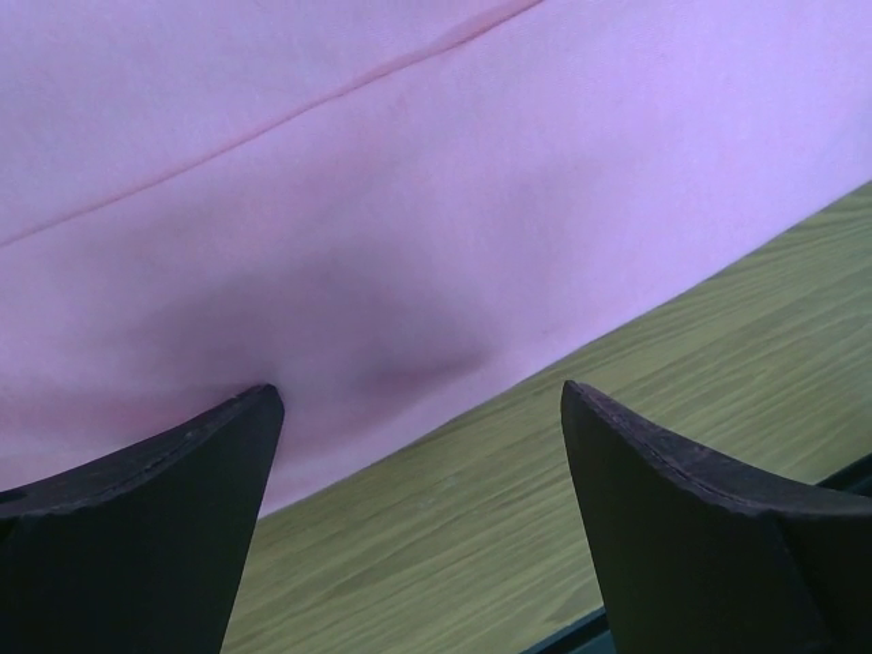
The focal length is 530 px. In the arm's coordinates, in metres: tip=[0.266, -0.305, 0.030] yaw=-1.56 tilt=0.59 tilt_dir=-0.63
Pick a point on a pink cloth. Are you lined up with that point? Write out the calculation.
Pink cloth: pixel (376, 207)
Going straight down, the gripper lands at: (400, 366)
Error right in the image ≈ -0.005 m
Error up in the image ≈ 0.049 m
Image right, in the arm's axes = (cos(yaw), sin(yaw)) = (cos(-1.56), sin(-1.56)) = (0.011, -1.000)
Image up, in the arm's axes = (-sin(yaw), cos(yaw)) = (1.000, 0.011)
Move = error right × image right + error up × image up = -0.005 × (0.011, -1.000) + 0.049 × (1.000, 0.011) = (0.049, 0.006) m
Goal = tip + move = (0.266, -0.305) + (0.049, 0.006) = (0.315, -0.299) m
Distance to move = √(0.049² + 0.006²) = 0.049 m
Lined up (within 0.02 m)? 0.049 ≥ 0.02, so no
